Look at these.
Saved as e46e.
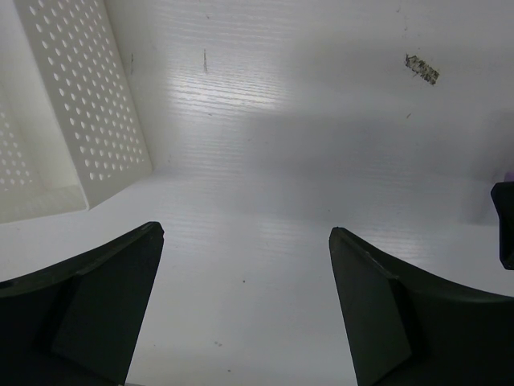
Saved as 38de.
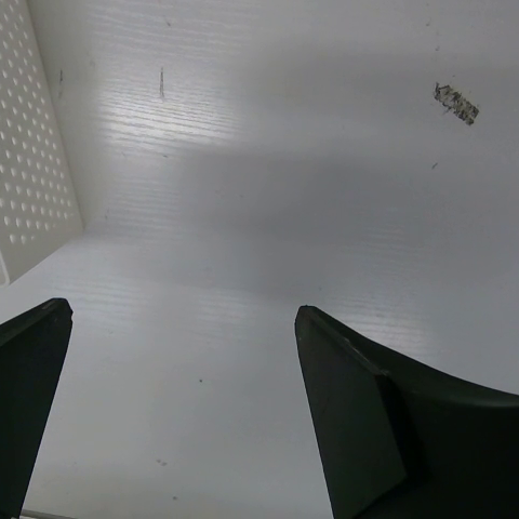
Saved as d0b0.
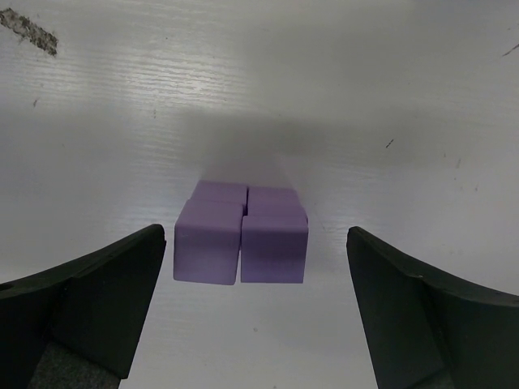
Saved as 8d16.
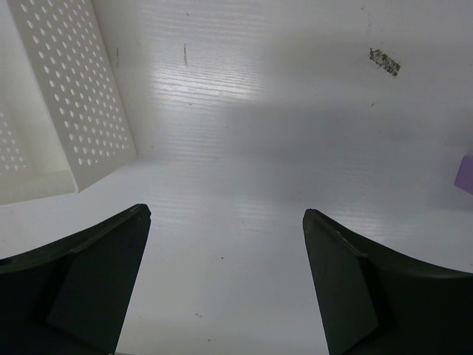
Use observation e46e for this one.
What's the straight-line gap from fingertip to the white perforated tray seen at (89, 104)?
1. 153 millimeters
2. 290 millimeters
1
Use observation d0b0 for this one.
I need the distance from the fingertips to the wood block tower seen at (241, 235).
10 millimeters
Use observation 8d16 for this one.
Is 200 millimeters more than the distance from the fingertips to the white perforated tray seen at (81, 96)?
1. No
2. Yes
2
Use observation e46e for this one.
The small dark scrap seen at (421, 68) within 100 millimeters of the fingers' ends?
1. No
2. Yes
1
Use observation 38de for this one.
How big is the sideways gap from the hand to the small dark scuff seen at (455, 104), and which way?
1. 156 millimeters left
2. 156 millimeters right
2
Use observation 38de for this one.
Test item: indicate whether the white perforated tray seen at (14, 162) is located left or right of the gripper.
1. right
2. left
2
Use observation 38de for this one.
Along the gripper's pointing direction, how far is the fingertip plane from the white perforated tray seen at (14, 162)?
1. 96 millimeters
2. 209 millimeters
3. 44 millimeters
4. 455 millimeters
1
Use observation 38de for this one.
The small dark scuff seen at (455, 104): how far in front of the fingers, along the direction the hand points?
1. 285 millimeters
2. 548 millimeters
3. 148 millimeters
3
